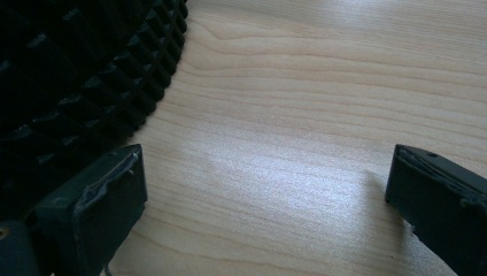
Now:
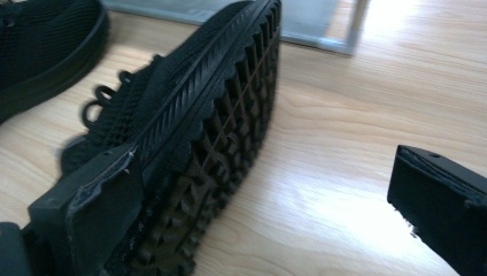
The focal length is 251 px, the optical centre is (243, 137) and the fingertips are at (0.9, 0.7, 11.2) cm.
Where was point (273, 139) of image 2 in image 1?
[183, 85]
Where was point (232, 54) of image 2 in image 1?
out of view
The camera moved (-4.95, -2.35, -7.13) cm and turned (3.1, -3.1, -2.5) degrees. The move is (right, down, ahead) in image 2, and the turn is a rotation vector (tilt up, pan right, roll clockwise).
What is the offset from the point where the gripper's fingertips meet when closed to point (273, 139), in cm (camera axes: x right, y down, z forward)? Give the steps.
Match in image 1: (183, 85)
Lens distortion: small
Without the rotation = (183, 85) rotated by (-3.1, 3.1, 2.5) degrees = (200, 97)
Shift in x = 200 − 273 = -73 px
Pixels from centre = 200 − 243 = -43 px
Depth = (focal length × move right − pixels from centre × move ahead) ÷ shift = (251 × (-4.95) − (-43) × (-7.13)) ÷ (-73) = (-1242.45 − 306.59) ÷ (-73) = -1549.04 ÷ (-73) = 21.2 cm
Right of the camera = (x − centre x) × depth ÷ focal length = (273 − 243) × 21.2 ÷ 251 = 2.5 cm
Down from the camera = (y − centre y) × depth ÷ focal length = (139 − 137) × 21.2 ÷ 251 = 0.2 cm
From the fingertips = (right, down, depth) − fingertips = (2.5, 0.2, 21.2) − (0.9, 0.7, 11.2) = (1.6, -0.5, 10.0) cm
Between the fingers? no
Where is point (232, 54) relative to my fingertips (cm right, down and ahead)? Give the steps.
Match in image 1: out of view, so can't triangulate
Depth ≈ 13.3 cm
Right of the camera = (x − centre x) × depth ÷ focal length = (232 − 243) × 13.3 ÷ 251 = -0.6 cm
Down from the camera = (y − centre y) × depth ÷ focal length = (54 − 137) × 13.3 ÷ 251 = -4.4 cm
From the fingertips = (right, down, depth) − fingertips = (-0.6, -4.4, 13.3) − (0.9, 0.7, 11.2) = (-1.5, -5.1, 2.1) cm
Between the fingers? no
